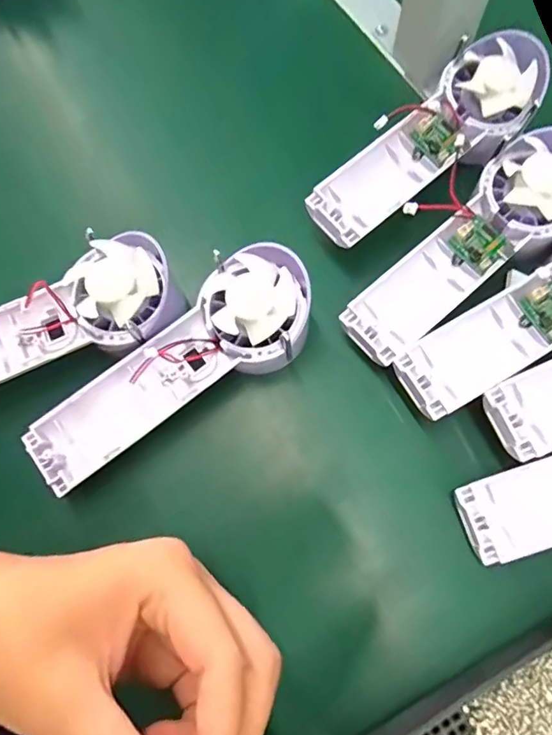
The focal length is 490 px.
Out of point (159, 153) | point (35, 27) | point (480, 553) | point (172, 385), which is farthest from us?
point (159, 153)

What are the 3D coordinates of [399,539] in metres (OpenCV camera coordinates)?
(0.074, 0.102, 0.289)

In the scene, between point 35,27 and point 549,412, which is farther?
point 35,27

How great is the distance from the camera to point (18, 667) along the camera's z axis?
0.565 ft

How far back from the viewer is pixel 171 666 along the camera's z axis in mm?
209

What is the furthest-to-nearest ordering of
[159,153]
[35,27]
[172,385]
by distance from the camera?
[159,153], [35,27], [172,385]

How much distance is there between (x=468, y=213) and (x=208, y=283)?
164mm

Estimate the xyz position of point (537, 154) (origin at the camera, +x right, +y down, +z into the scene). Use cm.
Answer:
(15.6, -12.7, 28.6)

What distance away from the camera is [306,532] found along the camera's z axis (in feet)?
0.986

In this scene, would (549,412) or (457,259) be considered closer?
(549,412)

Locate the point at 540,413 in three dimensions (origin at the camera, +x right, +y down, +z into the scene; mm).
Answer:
(142, 24, 257)

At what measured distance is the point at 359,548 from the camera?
29.4 cm

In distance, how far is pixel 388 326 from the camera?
0.287 m

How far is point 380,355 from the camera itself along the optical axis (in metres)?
0.277

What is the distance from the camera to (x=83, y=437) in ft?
0.934

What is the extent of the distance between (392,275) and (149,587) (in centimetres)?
20.8

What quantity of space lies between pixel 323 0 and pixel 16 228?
0.418 metres

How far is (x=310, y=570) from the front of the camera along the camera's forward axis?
29.8 centimetres

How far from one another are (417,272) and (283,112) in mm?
461

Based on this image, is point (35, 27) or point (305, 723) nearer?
point (305, 723)

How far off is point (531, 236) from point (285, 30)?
431 millimetres

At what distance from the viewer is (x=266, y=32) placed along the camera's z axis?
55.6 centimetres

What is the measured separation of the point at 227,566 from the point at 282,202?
580mm
